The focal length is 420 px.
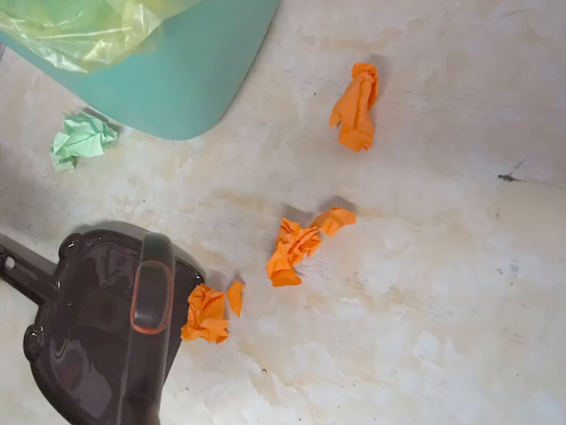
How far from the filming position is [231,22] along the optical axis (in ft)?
1.020

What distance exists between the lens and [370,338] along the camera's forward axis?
33.4 cm

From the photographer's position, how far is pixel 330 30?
0.392 m

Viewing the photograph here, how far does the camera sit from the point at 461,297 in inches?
13.10

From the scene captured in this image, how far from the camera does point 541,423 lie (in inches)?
12.30

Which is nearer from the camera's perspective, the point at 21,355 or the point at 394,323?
the point at 394,323

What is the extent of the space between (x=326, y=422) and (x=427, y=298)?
107mm

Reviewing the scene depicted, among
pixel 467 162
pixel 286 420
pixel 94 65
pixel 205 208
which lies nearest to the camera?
pixel 94 65

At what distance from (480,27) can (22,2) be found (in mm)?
324

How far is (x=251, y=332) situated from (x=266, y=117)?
17.3 cm

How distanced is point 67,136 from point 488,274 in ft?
1.149

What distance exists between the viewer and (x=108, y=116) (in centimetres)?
38.8

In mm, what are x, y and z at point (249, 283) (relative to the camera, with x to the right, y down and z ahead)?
(-30, 54, 355)

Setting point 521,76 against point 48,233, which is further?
point 48,233

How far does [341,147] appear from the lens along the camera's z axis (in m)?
0.369

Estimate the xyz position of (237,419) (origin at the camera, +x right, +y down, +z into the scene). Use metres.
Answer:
(-0.037, 0.151, 0.332)

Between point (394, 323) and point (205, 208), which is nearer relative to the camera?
point (394, 323)

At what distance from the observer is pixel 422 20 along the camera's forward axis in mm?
380

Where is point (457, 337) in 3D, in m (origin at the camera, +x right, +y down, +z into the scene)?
(0.105, 0.077, 0.328)

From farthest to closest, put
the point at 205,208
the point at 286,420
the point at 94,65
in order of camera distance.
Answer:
the point at 205,208 → the point at 286,420 → the point at 94,65

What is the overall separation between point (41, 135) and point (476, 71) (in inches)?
15.95

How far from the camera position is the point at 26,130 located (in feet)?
1.417
